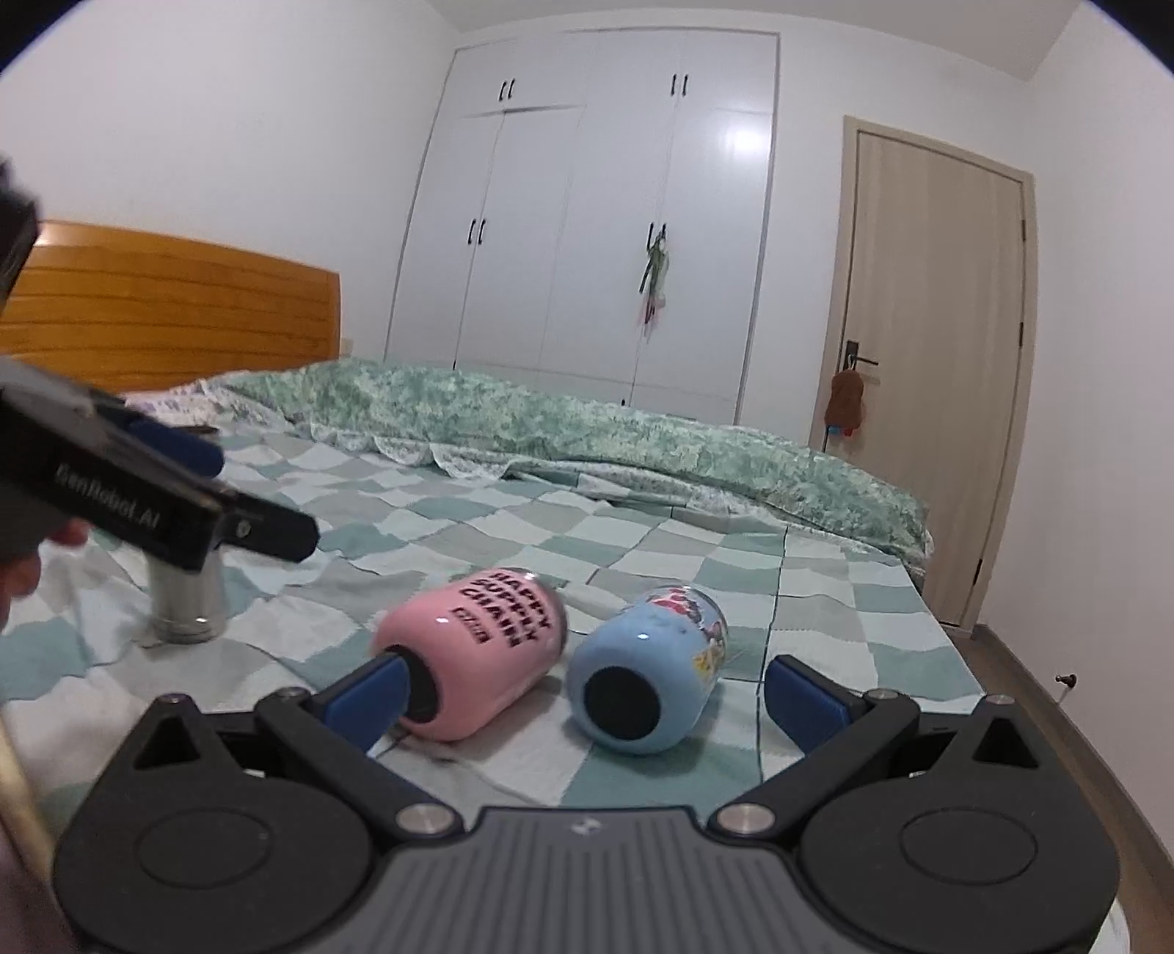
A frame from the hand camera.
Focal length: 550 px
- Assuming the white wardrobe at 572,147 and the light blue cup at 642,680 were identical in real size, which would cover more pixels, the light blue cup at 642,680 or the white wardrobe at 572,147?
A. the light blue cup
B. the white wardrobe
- A. the light blue cup
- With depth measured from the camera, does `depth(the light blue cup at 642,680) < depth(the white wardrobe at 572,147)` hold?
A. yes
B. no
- A. yes
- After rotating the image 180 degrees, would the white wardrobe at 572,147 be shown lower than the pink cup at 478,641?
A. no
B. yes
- B. yes
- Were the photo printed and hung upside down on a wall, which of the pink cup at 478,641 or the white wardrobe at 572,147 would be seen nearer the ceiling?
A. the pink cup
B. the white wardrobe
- A. the pink cup
